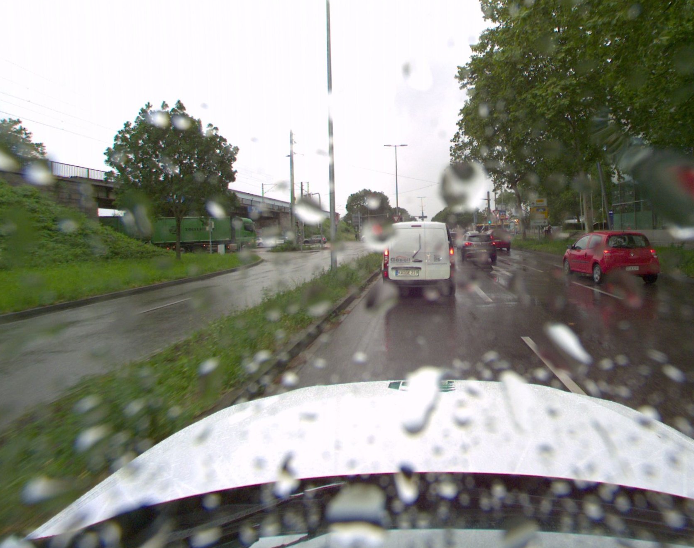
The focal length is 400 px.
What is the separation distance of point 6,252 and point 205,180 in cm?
916

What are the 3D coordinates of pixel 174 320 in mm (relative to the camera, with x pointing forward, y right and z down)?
(8942, -3327, 858)

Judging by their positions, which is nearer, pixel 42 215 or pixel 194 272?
pixel 194 272

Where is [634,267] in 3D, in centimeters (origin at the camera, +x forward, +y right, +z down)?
(953, 760, -11)

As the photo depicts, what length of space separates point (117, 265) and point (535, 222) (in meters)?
27.9

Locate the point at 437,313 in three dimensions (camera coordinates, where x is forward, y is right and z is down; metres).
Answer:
(8.81, 2.05, 0.86)

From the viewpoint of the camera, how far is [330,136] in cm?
1133

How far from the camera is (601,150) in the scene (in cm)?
1964

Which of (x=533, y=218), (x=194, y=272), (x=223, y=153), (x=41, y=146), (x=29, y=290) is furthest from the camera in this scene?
(x=41, y=146)

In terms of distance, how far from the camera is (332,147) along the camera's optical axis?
37.4 ft

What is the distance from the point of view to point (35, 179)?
3180 cm

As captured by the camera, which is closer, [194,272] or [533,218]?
[194,272]

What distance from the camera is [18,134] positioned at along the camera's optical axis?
226 feet

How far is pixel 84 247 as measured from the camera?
23521mm

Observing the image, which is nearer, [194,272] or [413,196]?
[413,196]

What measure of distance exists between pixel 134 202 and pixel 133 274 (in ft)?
24.1

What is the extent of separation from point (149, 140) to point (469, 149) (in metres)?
25.2

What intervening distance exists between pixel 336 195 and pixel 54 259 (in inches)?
596

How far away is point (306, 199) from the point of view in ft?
170

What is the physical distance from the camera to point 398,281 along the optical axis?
899cm

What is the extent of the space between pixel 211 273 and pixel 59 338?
39.1 ft

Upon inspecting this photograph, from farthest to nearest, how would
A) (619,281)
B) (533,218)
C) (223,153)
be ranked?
(533,218) > (223,153) > (619,281)

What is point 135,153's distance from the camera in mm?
23333
